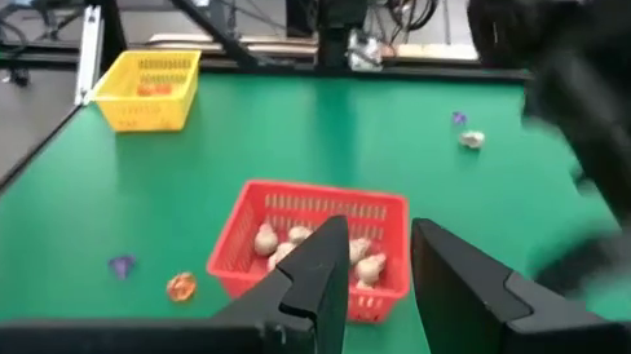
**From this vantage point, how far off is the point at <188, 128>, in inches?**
roughly 22.9 inches

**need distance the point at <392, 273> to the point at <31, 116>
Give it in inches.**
roughly 89.7 inches

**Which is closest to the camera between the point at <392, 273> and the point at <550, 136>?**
the point at <392, 273>

